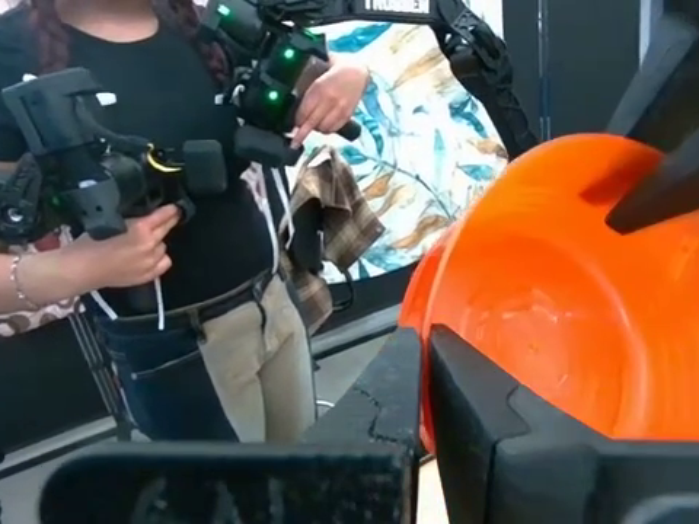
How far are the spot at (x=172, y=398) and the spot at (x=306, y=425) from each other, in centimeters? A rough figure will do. approximately 28 cm
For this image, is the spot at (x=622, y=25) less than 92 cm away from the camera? no
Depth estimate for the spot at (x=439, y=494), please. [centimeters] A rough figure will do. approximately 42 cm
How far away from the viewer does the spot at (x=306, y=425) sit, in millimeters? approximately 907 mm
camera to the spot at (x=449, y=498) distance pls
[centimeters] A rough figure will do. approximately 8 cm
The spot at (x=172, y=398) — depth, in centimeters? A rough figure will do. approximately 72 cm
